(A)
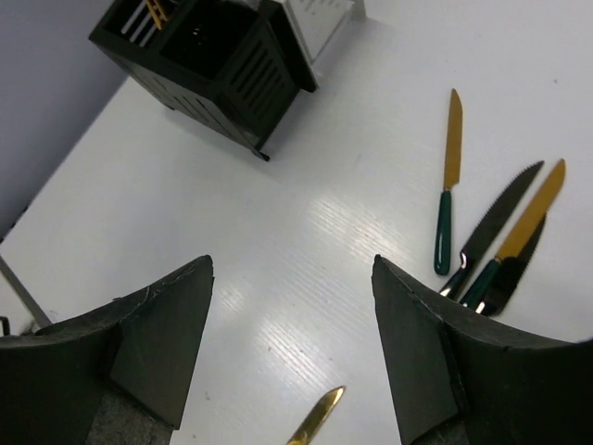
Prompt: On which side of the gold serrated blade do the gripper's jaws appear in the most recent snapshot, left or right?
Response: left

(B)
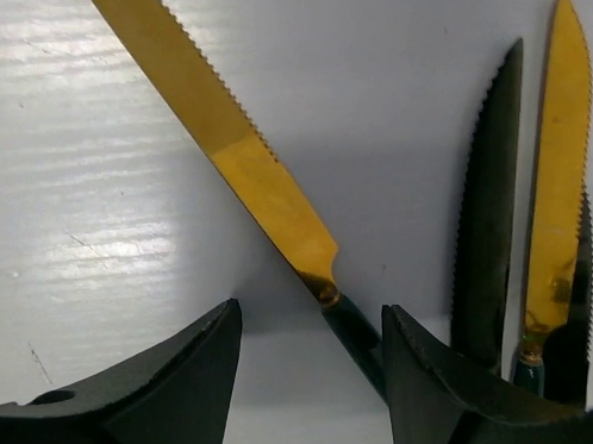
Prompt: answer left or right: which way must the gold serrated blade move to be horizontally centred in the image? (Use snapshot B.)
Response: left

